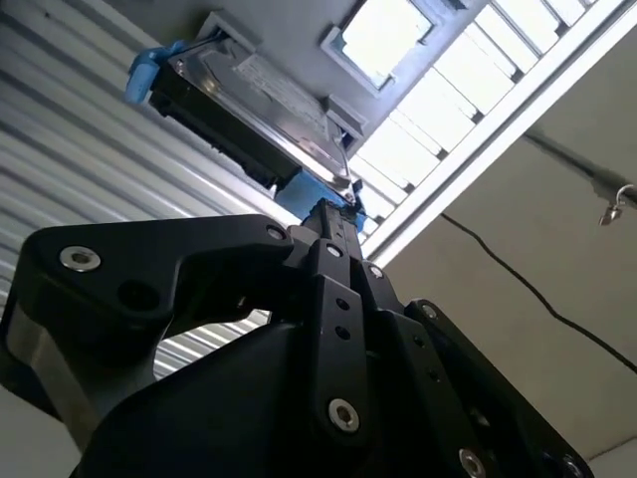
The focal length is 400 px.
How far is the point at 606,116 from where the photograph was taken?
643 mm

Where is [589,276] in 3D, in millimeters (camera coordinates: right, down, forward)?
(707, 101, 1010)

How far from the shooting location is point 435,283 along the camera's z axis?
1118mm

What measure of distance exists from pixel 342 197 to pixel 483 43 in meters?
0.197

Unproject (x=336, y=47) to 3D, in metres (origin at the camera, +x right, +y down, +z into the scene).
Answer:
(0.014, -0.133, 0.275)

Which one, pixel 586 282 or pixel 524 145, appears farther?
pixel 586 282

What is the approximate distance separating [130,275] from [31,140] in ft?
1.084

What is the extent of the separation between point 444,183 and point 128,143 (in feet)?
0.889

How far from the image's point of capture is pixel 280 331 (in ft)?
0.287

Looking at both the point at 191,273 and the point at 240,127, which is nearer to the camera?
the point at 191,273

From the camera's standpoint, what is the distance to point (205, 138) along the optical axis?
0.548 feet

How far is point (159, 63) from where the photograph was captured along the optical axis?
150 mm

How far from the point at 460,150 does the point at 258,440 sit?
0.316 meters

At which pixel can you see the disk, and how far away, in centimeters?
[250,105], 17.5 centimeters

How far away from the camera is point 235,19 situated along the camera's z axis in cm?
27.1

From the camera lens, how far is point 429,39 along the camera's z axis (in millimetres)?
271

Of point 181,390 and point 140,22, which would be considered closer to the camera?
point 181,390

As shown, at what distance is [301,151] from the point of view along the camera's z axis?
0.581 feet
